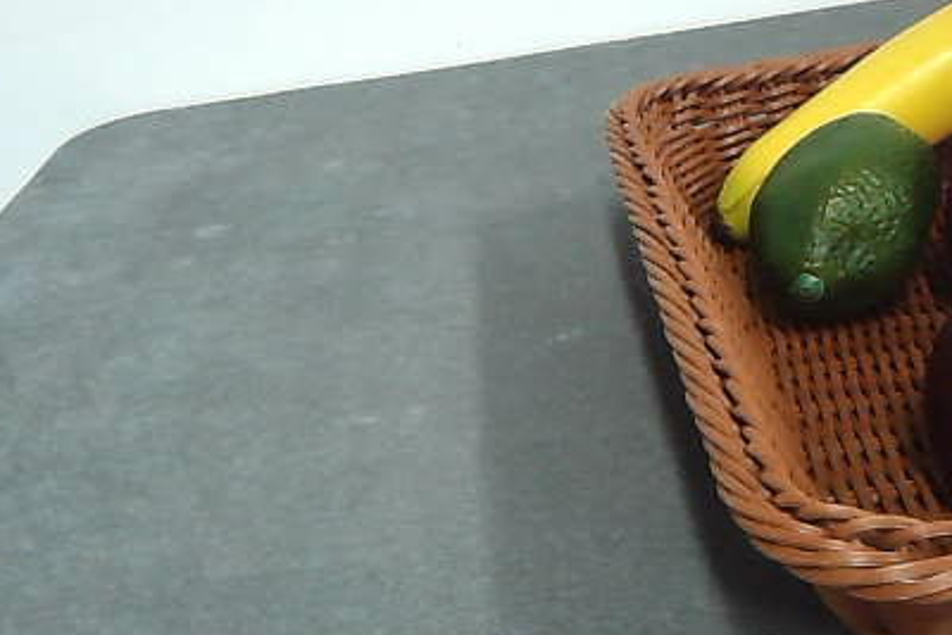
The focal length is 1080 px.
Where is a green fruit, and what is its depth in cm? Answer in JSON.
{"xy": [846, 205], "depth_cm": 33.5}
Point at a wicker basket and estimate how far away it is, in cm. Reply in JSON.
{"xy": [808, 412], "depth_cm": 32.8}
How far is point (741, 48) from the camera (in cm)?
65.3
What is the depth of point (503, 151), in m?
0.571
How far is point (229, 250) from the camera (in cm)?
51.3
